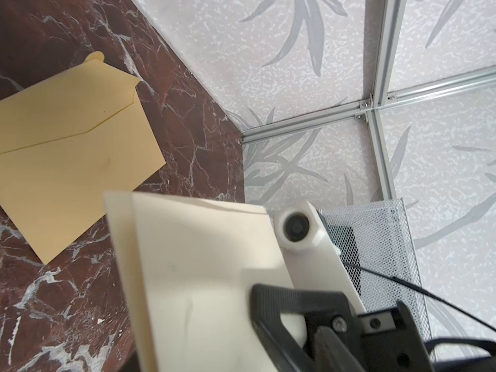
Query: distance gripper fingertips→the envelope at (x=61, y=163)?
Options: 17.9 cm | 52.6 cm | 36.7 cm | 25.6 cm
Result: 25.6 cm
